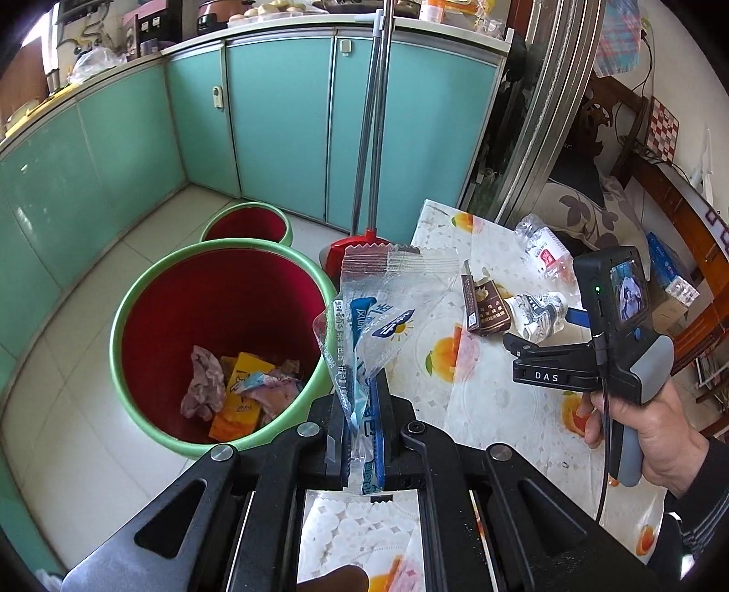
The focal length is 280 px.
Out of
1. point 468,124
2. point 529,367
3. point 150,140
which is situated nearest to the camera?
point 529,367

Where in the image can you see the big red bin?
[137,292]

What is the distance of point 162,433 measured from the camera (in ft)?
0.553

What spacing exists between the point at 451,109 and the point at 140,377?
0.774 m

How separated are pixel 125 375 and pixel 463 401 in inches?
12.99

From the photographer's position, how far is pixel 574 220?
1.733ft

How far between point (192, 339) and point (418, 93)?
702 millimetres

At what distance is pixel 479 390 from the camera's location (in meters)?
0.251

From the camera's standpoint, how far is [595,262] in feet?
0.476

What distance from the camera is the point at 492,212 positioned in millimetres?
475

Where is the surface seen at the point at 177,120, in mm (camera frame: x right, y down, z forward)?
(-825, -809, 874)

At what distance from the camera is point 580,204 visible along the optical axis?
518 millimetres

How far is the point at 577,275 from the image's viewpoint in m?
0.166

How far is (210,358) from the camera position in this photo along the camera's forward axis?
33.6cm

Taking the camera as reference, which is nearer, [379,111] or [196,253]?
[196,253]

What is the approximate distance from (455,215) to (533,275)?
15.6 centimetres

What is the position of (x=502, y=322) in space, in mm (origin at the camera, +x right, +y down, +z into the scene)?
(156, 25, 275)

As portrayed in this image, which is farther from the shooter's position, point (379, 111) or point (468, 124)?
point (468, 124)
